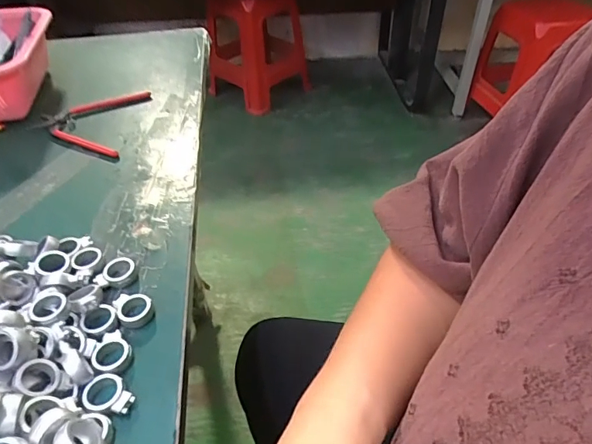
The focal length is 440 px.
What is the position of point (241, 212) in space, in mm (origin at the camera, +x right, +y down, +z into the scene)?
(-182, -32, 1477)

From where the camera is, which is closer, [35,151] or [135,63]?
[35,151]

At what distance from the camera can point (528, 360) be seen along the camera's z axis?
0.559 feet

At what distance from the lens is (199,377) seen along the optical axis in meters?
1.080

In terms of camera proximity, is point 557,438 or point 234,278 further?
point 234,278

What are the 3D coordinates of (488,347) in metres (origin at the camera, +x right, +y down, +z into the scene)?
(0.084, 0.054, 0.188)

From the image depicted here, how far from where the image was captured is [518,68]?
5.929ft

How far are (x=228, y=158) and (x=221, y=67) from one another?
1.170 feet

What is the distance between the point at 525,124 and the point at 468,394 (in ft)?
0.469

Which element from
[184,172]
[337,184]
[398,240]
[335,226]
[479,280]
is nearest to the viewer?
[479,280]

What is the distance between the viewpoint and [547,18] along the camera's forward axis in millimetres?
1604

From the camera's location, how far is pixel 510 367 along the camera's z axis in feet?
0.573

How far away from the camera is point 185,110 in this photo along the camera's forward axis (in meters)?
0.574

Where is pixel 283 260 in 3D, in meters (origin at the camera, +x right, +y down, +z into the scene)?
(-0.037, 0.116, 1.341)

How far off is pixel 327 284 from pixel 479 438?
3.655 ft

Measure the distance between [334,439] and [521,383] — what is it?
86 mm

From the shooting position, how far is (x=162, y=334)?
34.1 cm

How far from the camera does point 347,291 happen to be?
50.29 inches

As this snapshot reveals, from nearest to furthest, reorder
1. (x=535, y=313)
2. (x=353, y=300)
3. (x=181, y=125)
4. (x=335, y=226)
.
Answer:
(x=535, y=313)
(x=181, y=125)
(x=353, y=300)
(x=335, y=226)

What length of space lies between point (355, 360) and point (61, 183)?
380 millimetres

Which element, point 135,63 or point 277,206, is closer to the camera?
point 135,63

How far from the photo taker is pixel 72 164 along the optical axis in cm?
49.9

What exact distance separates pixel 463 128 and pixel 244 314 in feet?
4.605
